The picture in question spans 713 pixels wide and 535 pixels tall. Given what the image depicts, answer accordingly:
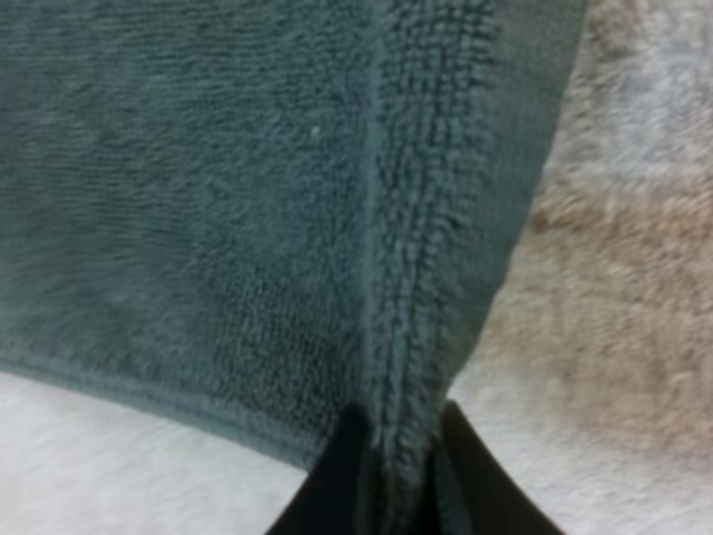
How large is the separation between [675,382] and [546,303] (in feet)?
0.107

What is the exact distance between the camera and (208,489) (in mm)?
209

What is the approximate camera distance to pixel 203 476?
8.18 inches

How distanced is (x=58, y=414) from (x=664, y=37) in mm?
201

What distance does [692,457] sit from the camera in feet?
0.509

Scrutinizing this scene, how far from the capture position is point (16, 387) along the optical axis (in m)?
0.223

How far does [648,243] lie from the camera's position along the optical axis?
5.66 inches

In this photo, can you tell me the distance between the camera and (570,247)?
0.149m

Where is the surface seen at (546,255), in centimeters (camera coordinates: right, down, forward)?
(4.0, -0.5, 15.1)

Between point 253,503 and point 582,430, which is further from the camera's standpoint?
point 253,503

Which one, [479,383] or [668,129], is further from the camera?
[479,383]

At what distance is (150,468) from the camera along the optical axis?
0.214 meters

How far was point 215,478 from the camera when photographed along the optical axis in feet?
0.676

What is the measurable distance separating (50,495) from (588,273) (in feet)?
0.635

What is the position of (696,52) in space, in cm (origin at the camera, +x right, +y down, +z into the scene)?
(6.4, -4.3, 13.1)

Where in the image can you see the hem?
[407,336]

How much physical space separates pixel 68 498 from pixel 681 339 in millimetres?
198

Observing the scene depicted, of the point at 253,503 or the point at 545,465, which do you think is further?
the point at 253,503
